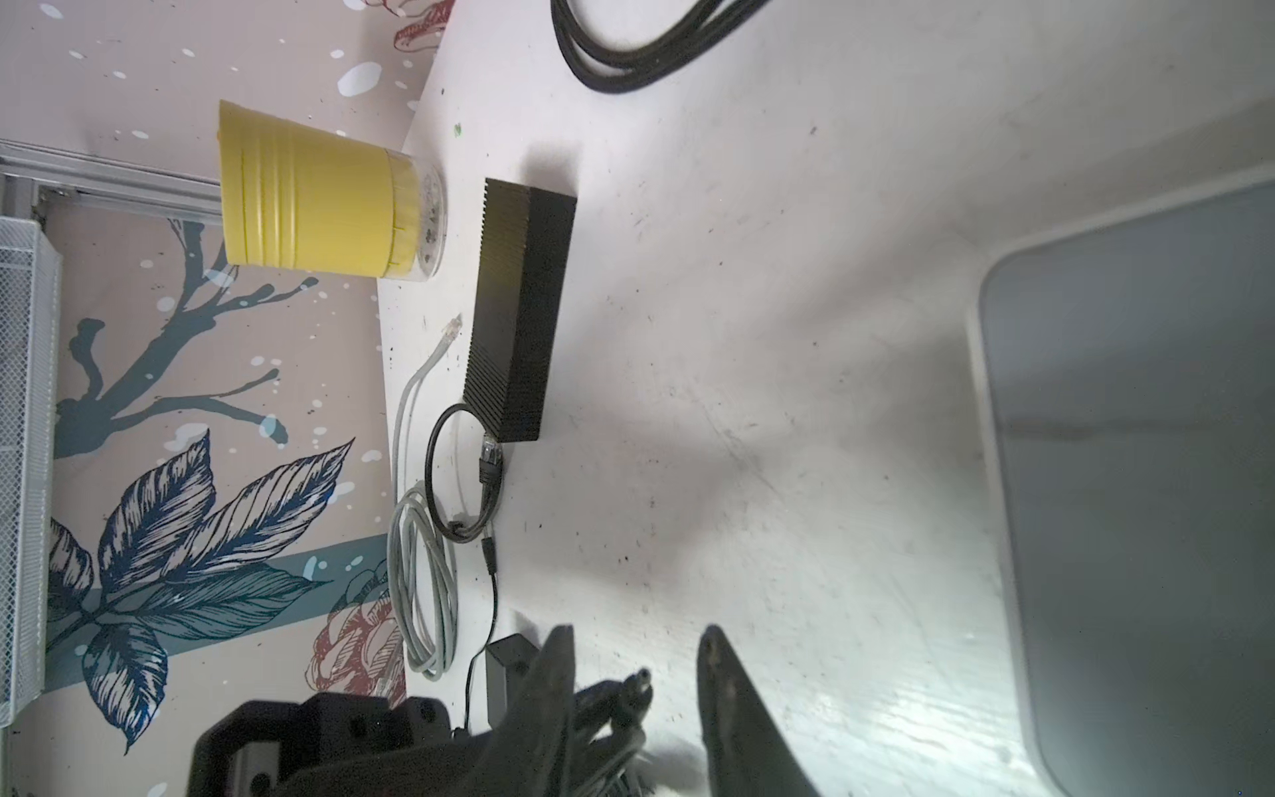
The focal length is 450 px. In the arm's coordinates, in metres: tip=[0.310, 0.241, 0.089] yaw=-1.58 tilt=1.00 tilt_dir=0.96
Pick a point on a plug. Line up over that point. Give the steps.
Plug: at (638, 679)
Where the gripper would land: (823, 565)
Gap right in the picture ≈ -0.014 m
Gap up in the picture ≈ -0.017 m
Picture right, in the arm's axes = (cos(yaw), sin(yaw)) = (cos(-1.58), sin(-1.58)) = (-0.009, -1.000)
Picture up, in the arm's axes = (-sin(yaw), cos(yaw)) = (1.000, -0.009)
Move = gap right × picture right + gap up × picture up = -0.014 × (-0.009, -1.000) + (-0.017) × (1.000, -0.009) = (-0.017, 0.014) m
New position = tip + move = (0.310, 0.241) + (-0.017, 0.014) = (0.293, 0.255) m
Length of the move = √((-0.017)² + 0.014²) = 0.022 m
Lined up before moving (within 0.02 m)? 0.022 ≥ 0.02, so no
